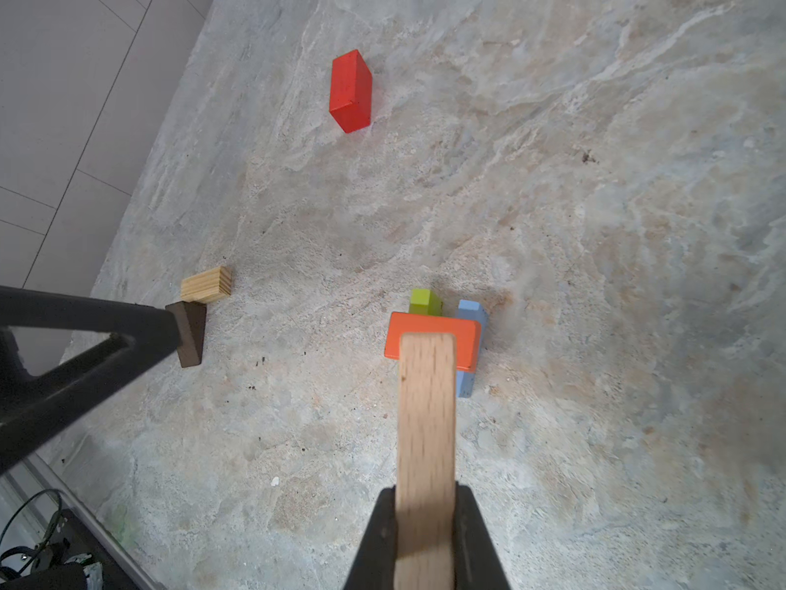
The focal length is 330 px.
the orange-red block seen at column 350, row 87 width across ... 0.039 m
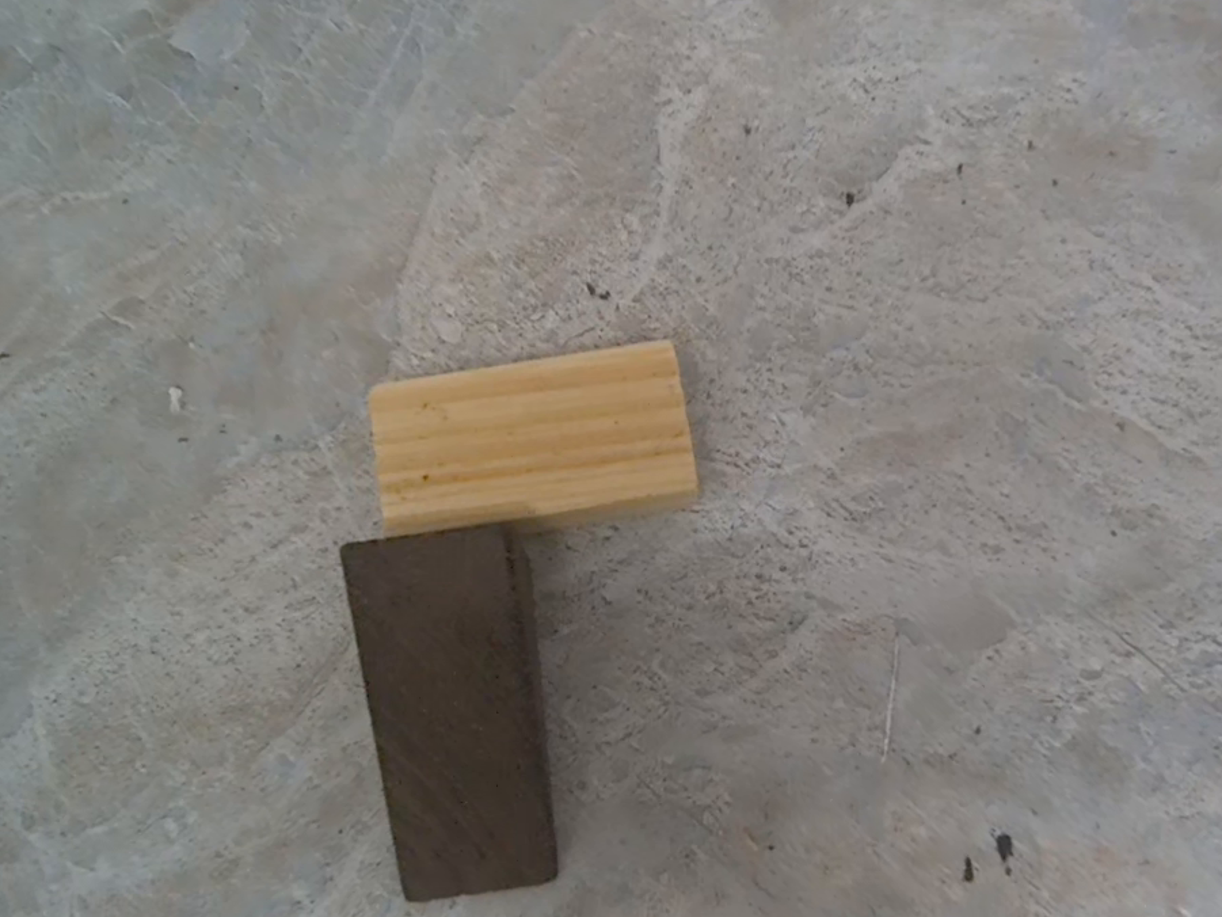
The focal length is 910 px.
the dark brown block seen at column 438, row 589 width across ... 0.030 m
